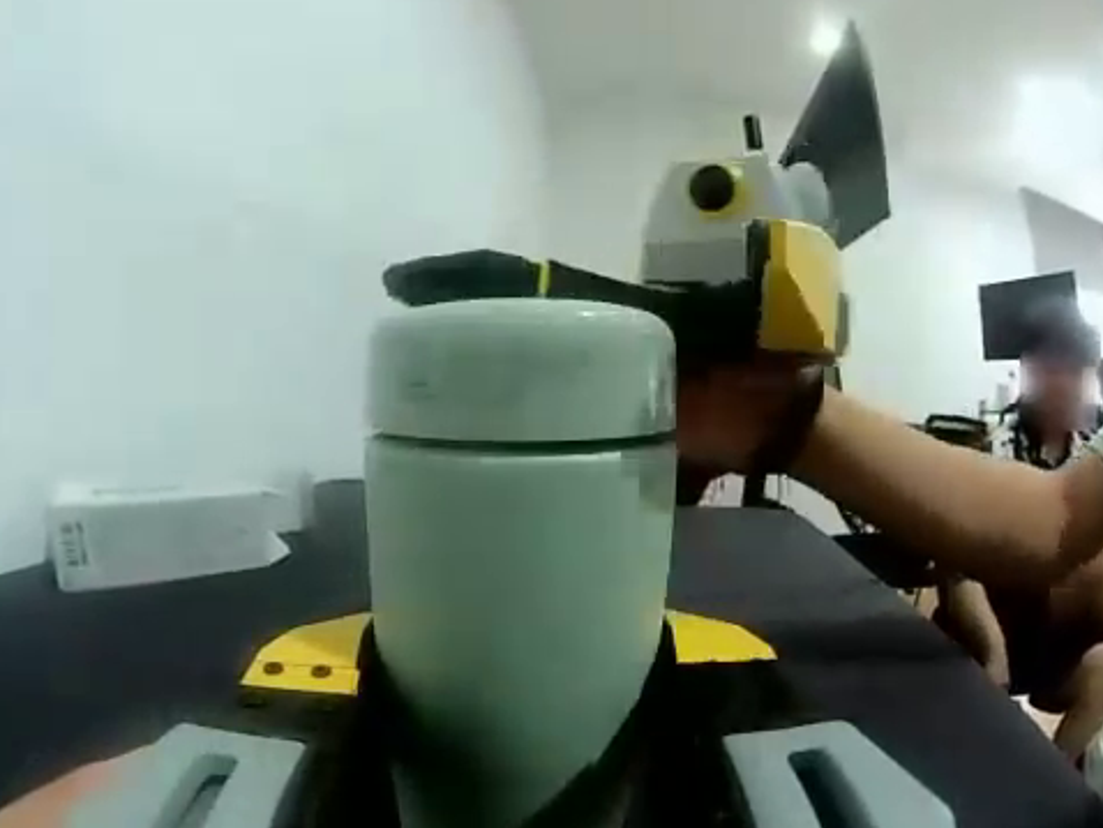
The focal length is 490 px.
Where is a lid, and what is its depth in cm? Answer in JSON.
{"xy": [474, 370], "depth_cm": 6.9}
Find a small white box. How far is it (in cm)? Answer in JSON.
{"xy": [109, 536], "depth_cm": 25.1}
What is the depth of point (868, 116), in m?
0.451
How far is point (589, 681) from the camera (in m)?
0.073
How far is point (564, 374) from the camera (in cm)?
6.9
